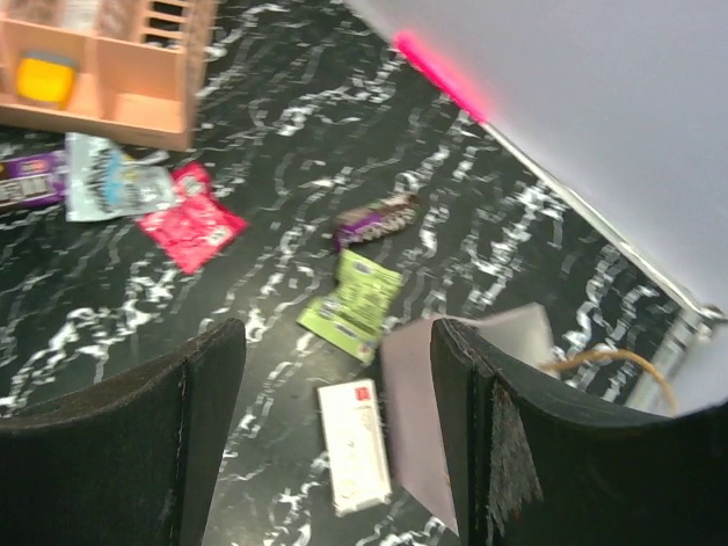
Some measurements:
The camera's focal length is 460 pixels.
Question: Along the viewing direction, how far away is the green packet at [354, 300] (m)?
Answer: Close to 0.489 m.

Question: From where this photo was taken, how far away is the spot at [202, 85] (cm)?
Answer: The depth is 53.8 cm.

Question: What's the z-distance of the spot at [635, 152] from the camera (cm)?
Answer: Approximately 51.5 cm.

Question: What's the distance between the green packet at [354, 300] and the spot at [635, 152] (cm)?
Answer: 36.2 cm or so.

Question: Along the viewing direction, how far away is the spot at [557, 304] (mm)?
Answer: 563 mm.

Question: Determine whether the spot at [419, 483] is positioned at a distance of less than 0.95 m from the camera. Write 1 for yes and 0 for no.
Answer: 1

